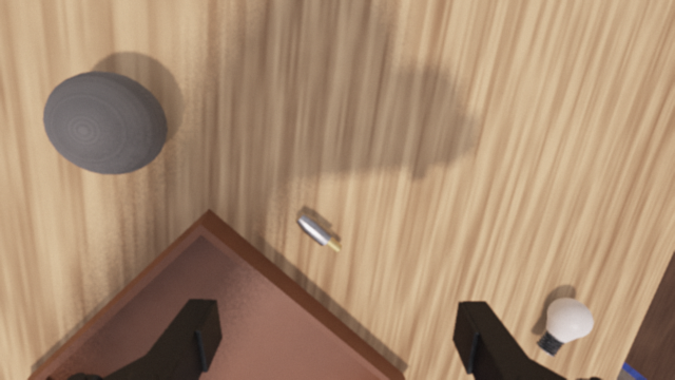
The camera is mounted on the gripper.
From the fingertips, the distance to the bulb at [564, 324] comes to 20.2 centimetres.
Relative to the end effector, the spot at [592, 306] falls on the right.
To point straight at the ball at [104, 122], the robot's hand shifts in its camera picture up.
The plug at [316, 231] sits 7.4 centimetres from the gripper's fingertips.
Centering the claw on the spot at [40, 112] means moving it 13.8 centimetres to the left and 6.3 centimetres up.
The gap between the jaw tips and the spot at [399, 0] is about 15.4 centimetres.
